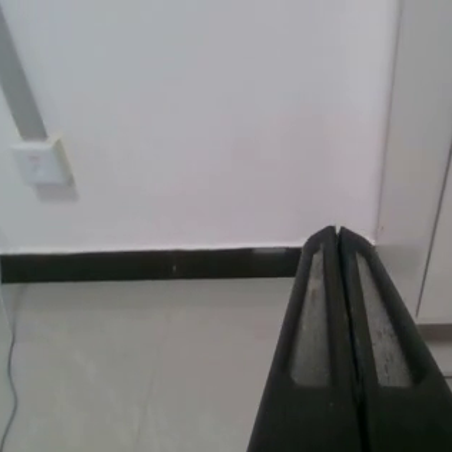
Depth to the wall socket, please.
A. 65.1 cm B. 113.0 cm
A
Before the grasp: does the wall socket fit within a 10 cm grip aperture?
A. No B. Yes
B
